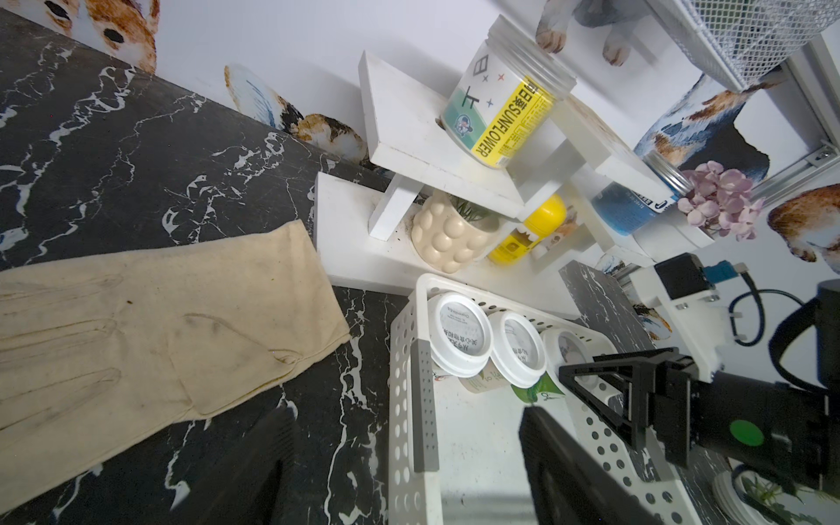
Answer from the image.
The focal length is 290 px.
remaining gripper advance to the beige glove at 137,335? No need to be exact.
Approx. 0.09 m.
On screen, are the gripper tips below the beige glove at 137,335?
Yes.
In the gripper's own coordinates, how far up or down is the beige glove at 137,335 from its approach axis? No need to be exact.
It's 0.04 m down in the gripper's frame.
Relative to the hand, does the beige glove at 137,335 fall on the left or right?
Left for the beige glove at 137,335.
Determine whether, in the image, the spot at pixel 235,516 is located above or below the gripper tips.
The spot at pixel 235,516 appears below the gripper tips in the image.
